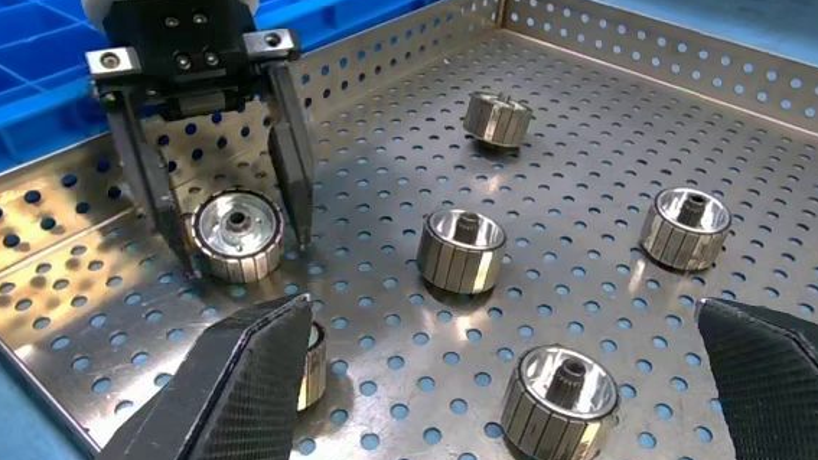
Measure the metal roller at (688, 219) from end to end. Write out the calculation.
Actual size ≈ 3.8 cm
Endpoints: (673, 267), (698, 190)
Apparent size = √((698 − 673)² + (267 − 190)²) = 81 px
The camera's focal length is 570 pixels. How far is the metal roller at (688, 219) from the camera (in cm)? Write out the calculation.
Depth = focal length × actual size / apparent size = 570 × 3.8 / 81 = 26.7 cm
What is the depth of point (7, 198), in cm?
23.2
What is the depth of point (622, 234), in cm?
28.4
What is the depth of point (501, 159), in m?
0.329
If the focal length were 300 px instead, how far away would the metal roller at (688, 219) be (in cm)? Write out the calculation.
Depth = focal length × actual size / apparent size = 300 × 3.8 / 81 = 14.1 cm
